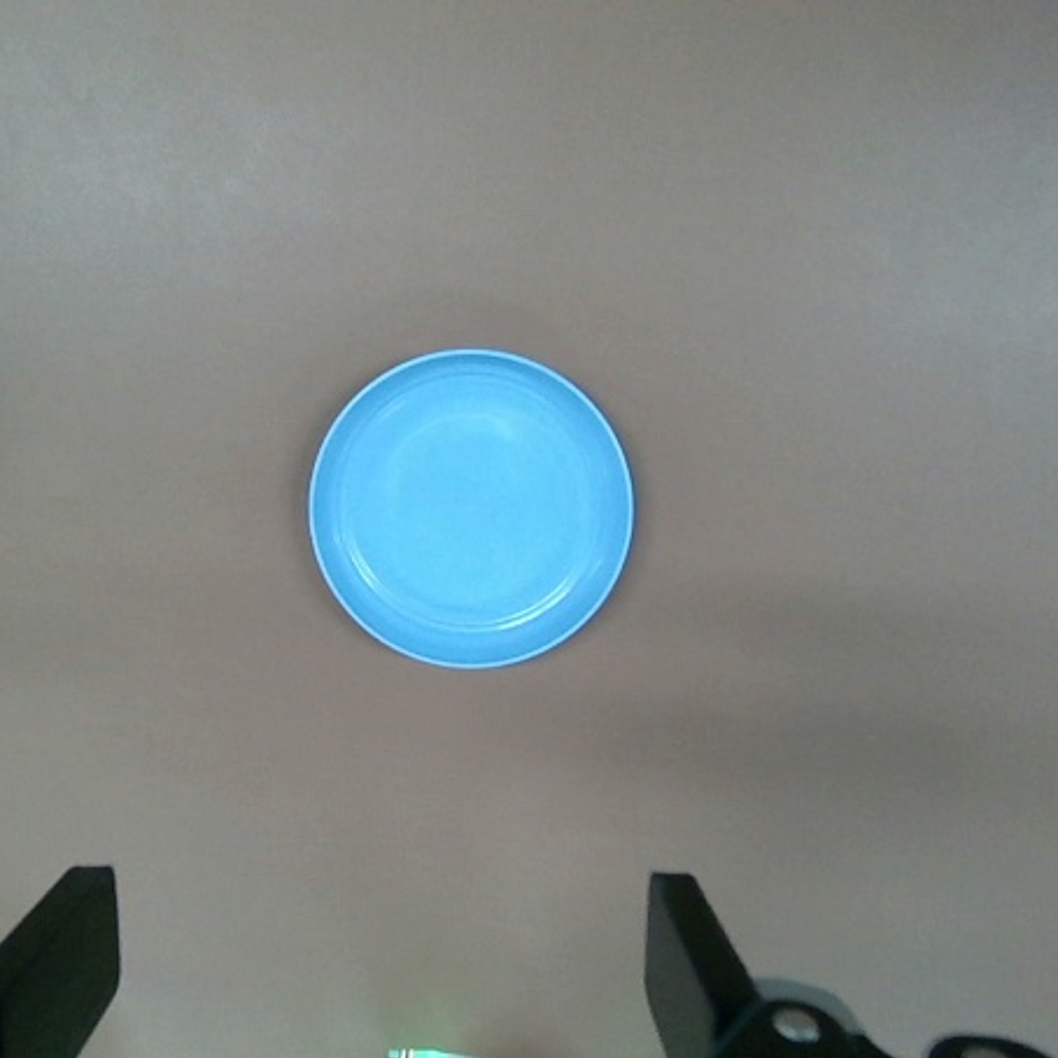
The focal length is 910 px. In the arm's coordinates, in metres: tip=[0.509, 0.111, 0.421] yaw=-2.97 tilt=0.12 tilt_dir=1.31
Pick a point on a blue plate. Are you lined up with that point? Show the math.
Blue plate: pixel (474, 478)
Spot straight below the gripper: (460, 509)
Error right in the picture ≈ 0.008 m
Error up in the picture ≈ 0.019 m
Picture right, in the arm's axes = (cos(yaw), sin(yaw)) = (cos(-2.97), sin(-2.97)) = (-0.985, -0.171)
Picture up, in the arm's axes = (-sin(yaw), cos(yaw)) = (0.171, -0.985)
Move = error right * picture right + error up * picture up = 0.008 * (-0.985, -0.171) + 0.019 * (0.171, -0.985) = (-0.005, -0.020) m
New position = tip + move = (0.509, 0.111) + (-0.005, -0.020) = (0.504, 0.091) m
Length of the move = sqrt((-0.005)^2 + (-0.020)^2) = 0.021 m
Lined up (within 0.02 m)? 0.021 >= 0.02, so no
